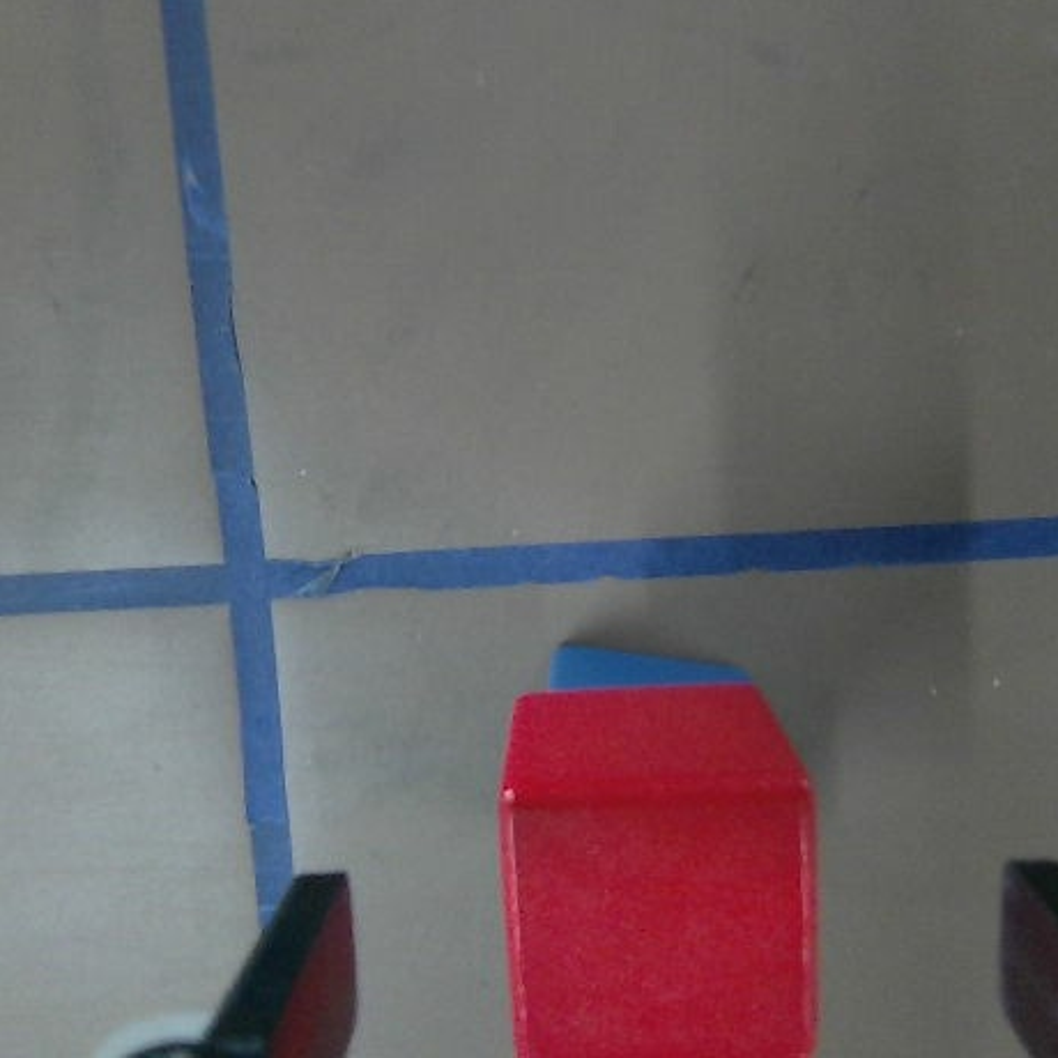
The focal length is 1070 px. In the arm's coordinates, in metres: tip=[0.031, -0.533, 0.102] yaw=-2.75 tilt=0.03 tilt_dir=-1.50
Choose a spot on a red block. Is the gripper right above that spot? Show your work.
Red block: pixel (656, 806)
Spot straight below the gripper: (665, 866)
Gap right in the picture ≈ -0.002 m
Gap up in the picture ≈ 0.009 m
Picture right, in the arm's axes = (cos(yaw), sin(yaw)) = (cos(-2.75), sin(-2.75)) = (-0.924, -0.382)
Picture up, in the arm's axes = (-sin(yaw), cos(yaw)) = (0.382, -0.924)
Move = gap right × picture right + gap up × picture up = -0.002 × (-0.924, -0.382) + 0.009 × (0.382, -0.924) = (0.005, -0.008) m
Goal = tip + move = (0.031, -0.533) + (0.005, -0.008) = (0.036, -0.541) m
Distance to move = √(0.005² + (-0.008)²) = 0.009 m
Lined up (within 0.02 m)? 0.009 < 0.02, so yes
